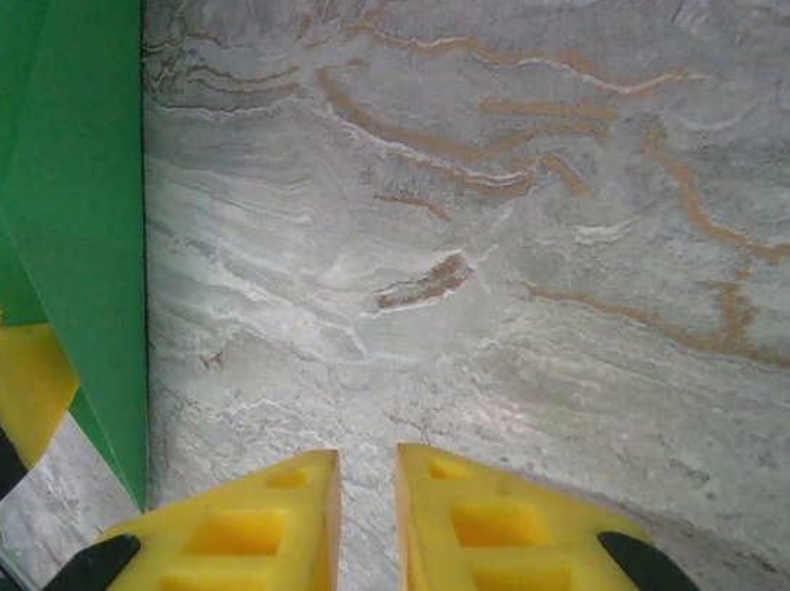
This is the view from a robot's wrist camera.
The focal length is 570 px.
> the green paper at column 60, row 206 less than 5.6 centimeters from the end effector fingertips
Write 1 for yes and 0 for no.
0
